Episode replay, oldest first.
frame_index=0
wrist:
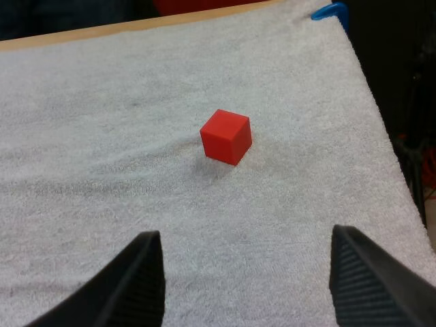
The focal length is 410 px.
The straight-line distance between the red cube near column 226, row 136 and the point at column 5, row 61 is 451 mm.
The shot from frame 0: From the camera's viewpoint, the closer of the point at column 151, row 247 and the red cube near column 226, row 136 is the point at column 151, row 247.
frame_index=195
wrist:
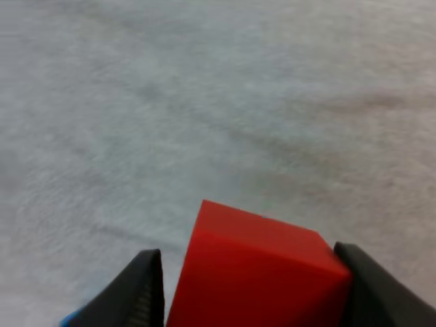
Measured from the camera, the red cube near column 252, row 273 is 103 mm away.
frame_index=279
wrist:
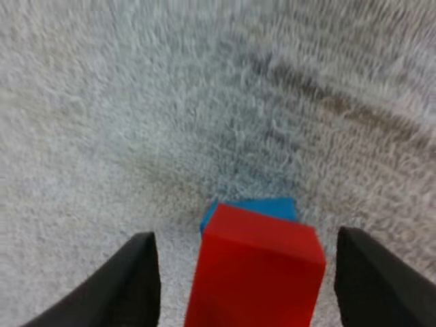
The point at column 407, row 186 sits 192 mm from the camera.
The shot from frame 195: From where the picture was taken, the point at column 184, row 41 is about 346 mm away.
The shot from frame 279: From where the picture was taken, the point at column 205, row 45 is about 191 mm away.
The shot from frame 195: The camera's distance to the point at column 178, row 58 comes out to 346 mm.
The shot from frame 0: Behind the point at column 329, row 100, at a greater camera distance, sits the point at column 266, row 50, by 89 mm.
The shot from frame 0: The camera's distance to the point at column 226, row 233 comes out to 386 mm.
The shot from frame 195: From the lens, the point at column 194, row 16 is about 346 mm away.
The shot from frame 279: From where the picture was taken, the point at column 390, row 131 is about 188 mm away.
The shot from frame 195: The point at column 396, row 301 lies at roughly 85 mm from the camera.
